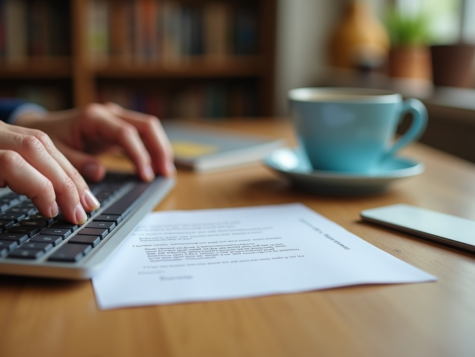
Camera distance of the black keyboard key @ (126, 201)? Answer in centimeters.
~64.3 centimeters
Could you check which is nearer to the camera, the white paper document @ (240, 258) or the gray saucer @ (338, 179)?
The white paper document
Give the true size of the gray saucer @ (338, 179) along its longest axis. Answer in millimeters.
~154 millimeters
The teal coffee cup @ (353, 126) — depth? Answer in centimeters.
~73.0 centimeters
